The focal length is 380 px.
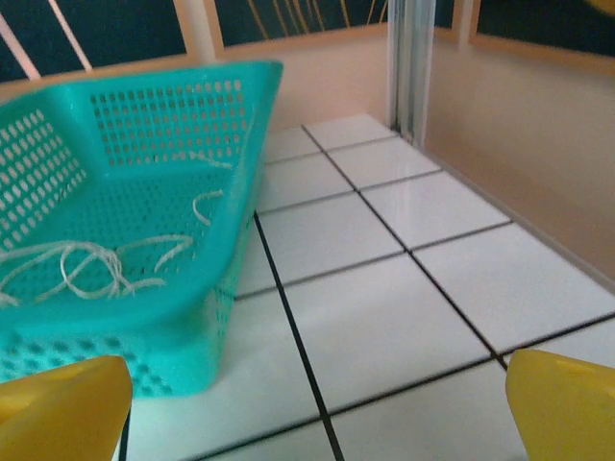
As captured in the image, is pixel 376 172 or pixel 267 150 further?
pixel 267 150

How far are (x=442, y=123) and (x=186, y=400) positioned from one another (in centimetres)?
43.2

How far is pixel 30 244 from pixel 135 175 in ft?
0.46

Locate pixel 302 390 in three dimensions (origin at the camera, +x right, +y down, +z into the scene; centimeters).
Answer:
(-0.3, 8.4, 20.3)

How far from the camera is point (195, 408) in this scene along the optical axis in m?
0.20

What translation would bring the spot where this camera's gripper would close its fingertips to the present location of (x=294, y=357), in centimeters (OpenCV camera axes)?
(-0.9, 3.7, 12.7)

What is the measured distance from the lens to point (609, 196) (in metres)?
0.29

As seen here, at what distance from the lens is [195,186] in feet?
1.31

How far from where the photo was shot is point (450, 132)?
46.9 cm

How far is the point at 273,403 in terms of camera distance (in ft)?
0.65

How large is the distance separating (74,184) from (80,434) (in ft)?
1.26

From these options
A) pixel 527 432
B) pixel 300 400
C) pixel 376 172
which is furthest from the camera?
pixel 376 172

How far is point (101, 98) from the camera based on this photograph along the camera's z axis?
40.2cm

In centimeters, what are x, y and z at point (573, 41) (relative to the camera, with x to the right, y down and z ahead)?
(20.8, -15.1, 29.5)

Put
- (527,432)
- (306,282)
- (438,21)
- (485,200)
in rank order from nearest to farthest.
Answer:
(527,432) < (306,282) < (485,200) < (438,21)

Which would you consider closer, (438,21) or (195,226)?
(195,226)

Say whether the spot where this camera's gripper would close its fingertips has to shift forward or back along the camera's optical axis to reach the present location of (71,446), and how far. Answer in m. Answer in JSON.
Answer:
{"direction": "back", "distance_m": 0.021}

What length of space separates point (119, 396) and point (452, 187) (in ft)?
1.08

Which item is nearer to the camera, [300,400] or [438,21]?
[300,400]

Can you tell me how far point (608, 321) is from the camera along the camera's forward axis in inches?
8.57

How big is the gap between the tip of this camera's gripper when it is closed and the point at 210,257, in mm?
59

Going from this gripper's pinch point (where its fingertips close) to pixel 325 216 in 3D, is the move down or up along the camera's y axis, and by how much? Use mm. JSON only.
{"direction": "up", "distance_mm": 50}

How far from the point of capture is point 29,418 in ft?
0.21

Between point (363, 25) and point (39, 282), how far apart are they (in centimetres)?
44.8

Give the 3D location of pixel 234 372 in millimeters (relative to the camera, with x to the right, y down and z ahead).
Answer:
(-41, 78, 216)

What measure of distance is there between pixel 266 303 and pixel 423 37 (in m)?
0.39

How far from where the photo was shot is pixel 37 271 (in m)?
0.30
